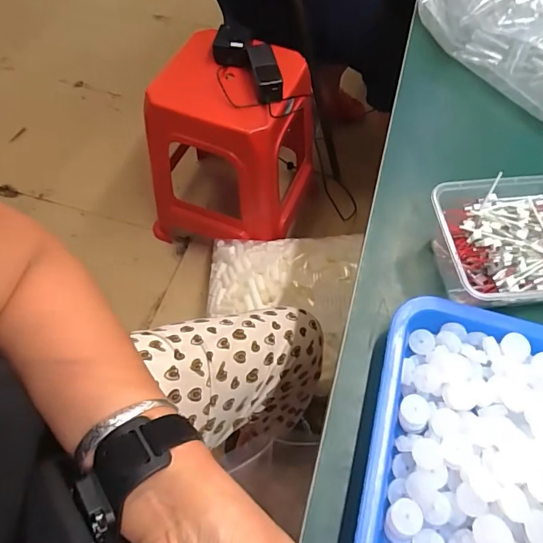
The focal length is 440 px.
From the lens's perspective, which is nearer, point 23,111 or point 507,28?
point 507,28

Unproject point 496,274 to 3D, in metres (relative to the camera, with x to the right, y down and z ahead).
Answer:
(0.199, 0.002, 0.388)

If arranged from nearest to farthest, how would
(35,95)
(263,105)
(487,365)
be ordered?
(487,365) → (263,105) → (35,95)

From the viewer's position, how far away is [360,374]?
1.219 feet

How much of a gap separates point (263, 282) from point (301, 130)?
1.736 ft

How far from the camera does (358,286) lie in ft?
1.371

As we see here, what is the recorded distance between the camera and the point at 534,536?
293mm

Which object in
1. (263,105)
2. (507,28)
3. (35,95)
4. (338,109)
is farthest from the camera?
(35,95)

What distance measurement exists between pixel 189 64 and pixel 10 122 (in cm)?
115.6

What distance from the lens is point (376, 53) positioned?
1.255 m

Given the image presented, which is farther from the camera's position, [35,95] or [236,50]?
[35,95]

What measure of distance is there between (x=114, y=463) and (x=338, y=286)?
0.728 metres

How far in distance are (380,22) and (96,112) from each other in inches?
42.95

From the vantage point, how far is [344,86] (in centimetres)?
166.0

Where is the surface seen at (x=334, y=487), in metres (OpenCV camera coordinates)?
(0.048, 0.161, 0.337)

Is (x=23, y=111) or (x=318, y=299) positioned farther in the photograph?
(x=23, y=111)

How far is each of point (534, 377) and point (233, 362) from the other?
344mm

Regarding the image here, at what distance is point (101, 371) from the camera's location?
283 millimetres

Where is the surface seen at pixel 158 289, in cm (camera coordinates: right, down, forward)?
(-31.4, 4.6, 124.1)

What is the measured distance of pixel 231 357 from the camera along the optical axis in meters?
0.577

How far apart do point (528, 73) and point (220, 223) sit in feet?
2.468

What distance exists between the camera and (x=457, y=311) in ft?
1.208

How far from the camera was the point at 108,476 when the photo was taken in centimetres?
24.7
